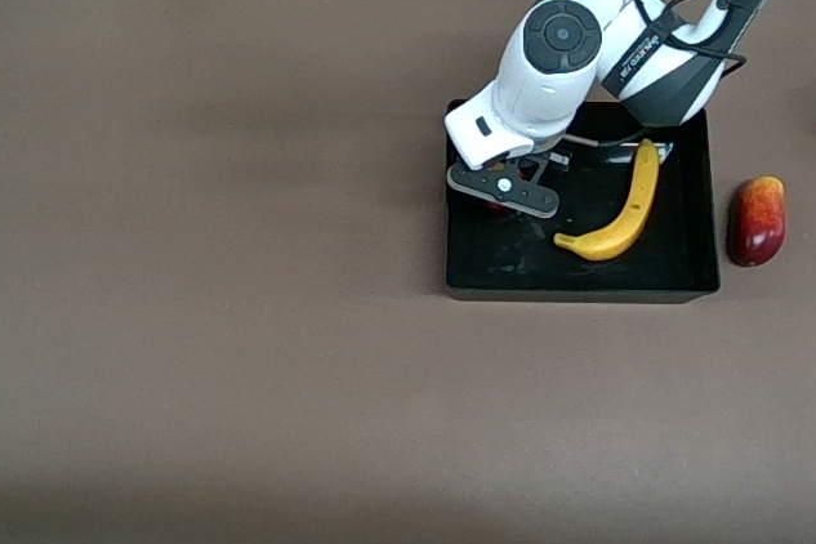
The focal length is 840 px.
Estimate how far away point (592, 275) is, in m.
1.081
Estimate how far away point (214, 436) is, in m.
1.017
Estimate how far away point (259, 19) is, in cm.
120.6
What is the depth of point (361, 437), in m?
1.018
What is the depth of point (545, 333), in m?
1.059
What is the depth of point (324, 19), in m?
1.207
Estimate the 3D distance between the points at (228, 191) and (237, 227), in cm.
5.4
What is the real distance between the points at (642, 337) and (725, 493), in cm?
20.3
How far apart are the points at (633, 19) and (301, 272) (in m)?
0.540
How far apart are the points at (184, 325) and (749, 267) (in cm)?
72.0
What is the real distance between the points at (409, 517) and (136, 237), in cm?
49.9
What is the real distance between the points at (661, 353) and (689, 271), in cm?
11.2
